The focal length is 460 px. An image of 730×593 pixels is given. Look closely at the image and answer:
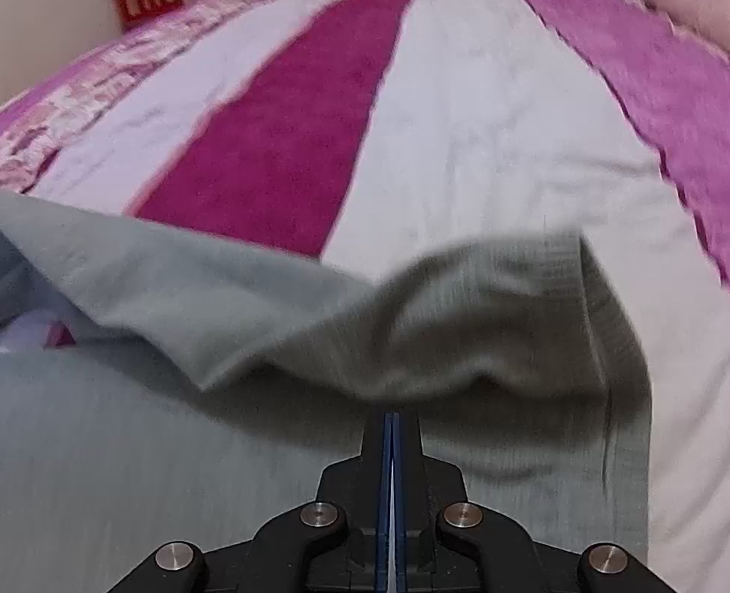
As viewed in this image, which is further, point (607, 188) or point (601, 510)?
point (607, 188)

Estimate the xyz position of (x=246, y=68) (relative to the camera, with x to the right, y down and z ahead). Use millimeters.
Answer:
(-170, -318, 579)

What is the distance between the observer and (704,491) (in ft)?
0.546

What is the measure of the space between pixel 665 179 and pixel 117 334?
0.443 m

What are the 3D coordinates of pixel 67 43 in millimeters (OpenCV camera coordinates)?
(-1440, -1201, 1622)

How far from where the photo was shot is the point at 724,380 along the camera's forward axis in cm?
20.0

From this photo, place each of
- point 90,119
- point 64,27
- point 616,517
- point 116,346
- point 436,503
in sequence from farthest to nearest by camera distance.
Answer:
point 64,27 > point 90,119 > point 116,346 > point 616,517 > point 436,503

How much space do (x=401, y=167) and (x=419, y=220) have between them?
0.230 ft

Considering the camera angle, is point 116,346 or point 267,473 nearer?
point 267,473

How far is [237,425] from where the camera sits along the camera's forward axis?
21.6 cm

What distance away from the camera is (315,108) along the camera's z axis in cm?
45.9

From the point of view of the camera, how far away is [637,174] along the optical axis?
0.344 m

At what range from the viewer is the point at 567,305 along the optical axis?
17.0 cm

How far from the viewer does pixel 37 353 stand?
10.00 inches

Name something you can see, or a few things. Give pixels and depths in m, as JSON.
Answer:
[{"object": "bed", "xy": [507, 123], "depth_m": 0.406}]

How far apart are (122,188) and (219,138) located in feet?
0.355

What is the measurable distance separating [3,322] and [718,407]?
0.490 m

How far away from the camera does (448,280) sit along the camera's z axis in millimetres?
180
